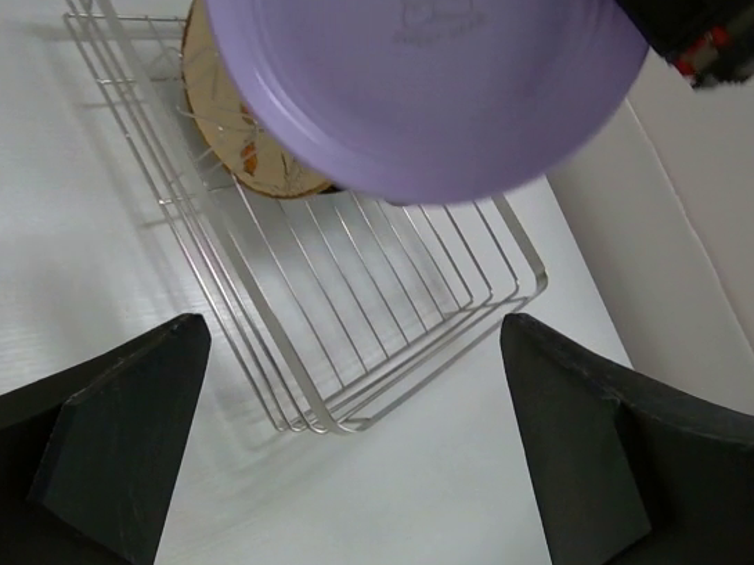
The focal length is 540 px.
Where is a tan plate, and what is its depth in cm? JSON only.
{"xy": [224, 118], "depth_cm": 45.3}
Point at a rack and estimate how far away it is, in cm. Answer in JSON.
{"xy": [383, 298], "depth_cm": 53.6}
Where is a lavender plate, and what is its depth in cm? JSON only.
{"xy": [425, 49], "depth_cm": 26.0}
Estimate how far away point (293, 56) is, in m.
0.257
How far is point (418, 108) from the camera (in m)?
0.265
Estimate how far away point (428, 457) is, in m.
0.498
